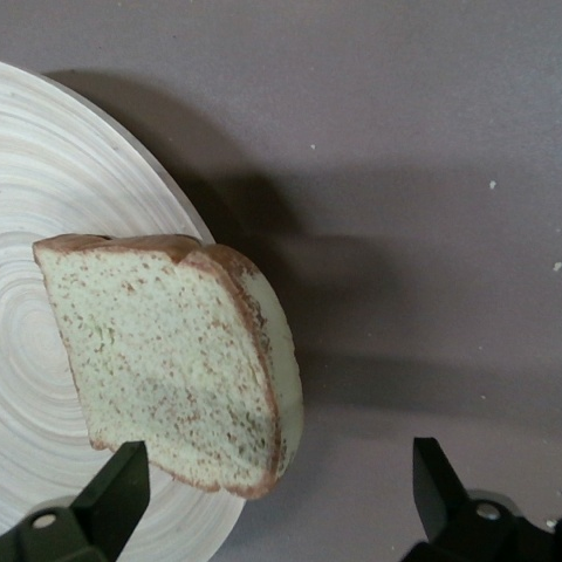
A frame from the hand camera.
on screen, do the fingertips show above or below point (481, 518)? Above
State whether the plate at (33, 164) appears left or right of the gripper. Left
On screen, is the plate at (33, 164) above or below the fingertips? Above
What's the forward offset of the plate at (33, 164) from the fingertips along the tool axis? Approximately 6.9 cm
